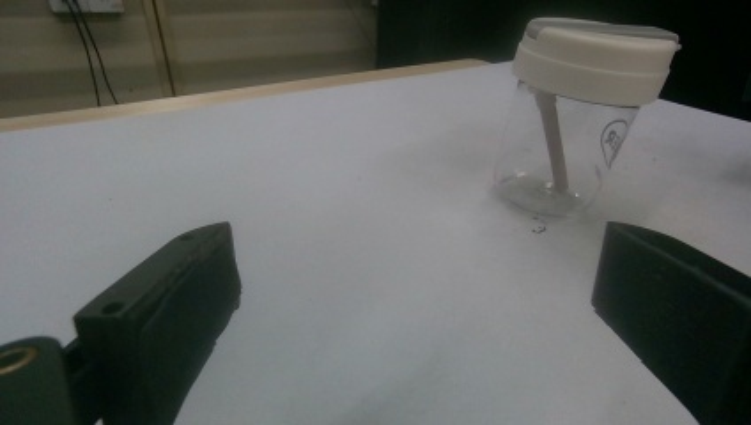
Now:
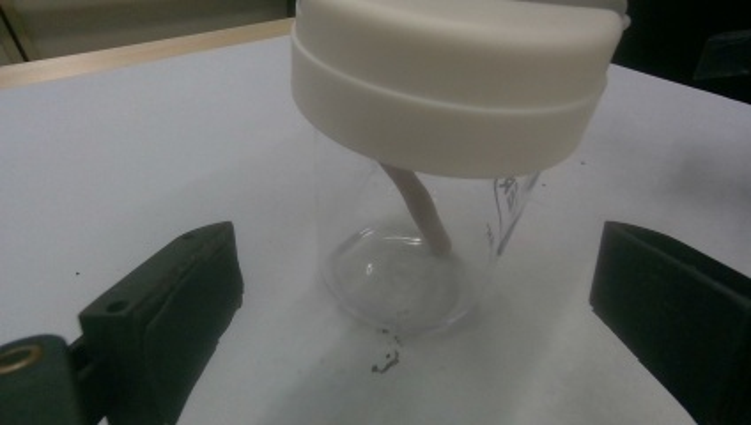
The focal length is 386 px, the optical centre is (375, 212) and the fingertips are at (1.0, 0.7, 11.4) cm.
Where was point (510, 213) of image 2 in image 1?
[612, 159]
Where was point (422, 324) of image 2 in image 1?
[557, 217]
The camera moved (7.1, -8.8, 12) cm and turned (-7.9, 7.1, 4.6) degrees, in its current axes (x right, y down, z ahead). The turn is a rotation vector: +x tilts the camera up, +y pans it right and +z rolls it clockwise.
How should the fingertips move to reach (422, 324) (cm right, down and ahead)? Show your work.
Same point in image 1: (557, 217)
Lens distortion: small
With the camera's turn undone = (557, 217) rotated by (7.9, -7.1, -4.6) degrees = (501, 152)
Parallax in y = 152 - 324 = -172 px
Pixels from centre = 152 - 212 = -60 px
Depth = (focal length * move down - pixels from centre * move ahead) / parallax = (386 * (-8.8) - (-60) * 12) / (-172) = (-3396.8 - (-720)) / (-172) = -2676.8 / (-172) = 15.6 cm
Right of the camera = (x - centre x) * depth / focal length = (422 - 375) * 15.6 / 386 = 1.9 cm
Down from the camera = (y - centre y) * depth / focal length = (324 - 212) * 15.6 / 386 = 4.5 cm
From the fingertips = (right, down, depth) - fingertips = (1.9, 4.5, 15.6) - (1.0, 0.7, 11.4) = (0.9, 3.8, 4.2) cm
Is that point where the fingertips would close? no
